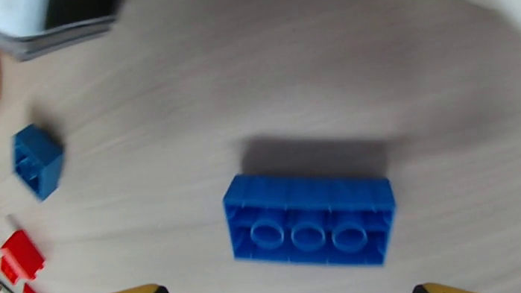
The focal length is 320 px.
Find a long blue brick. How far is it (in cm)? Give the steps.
Pixel: (310, 231)
Endpoints: (227, 218), (392, 222)
Apparent size = √((392 - 227)² + (222 - 218)²) = 165 px
Real size ≈ 6.2 cm
Depth = focal length · real size / apparent size = 320 · 6.2 / 165 = 12.0 cm
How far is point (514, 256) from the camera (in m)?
0.141
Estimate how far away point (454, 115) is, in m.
0.110
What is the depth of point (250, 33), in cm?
10.5
